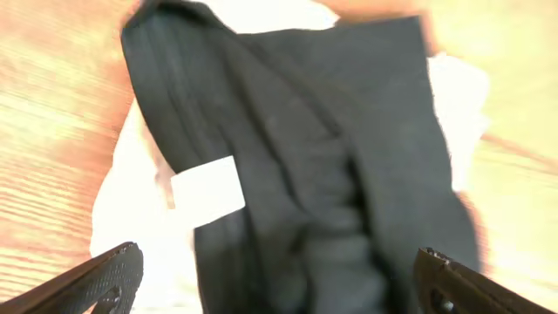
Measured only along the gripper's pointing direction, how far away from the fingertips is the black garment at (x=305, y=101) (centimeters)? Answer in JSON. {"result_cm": 8.0}
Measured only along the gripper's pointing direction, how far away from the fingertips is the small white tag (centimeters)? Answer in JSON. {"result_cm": 4.6}
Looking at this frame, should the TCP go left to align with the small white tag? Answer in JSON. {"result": true}
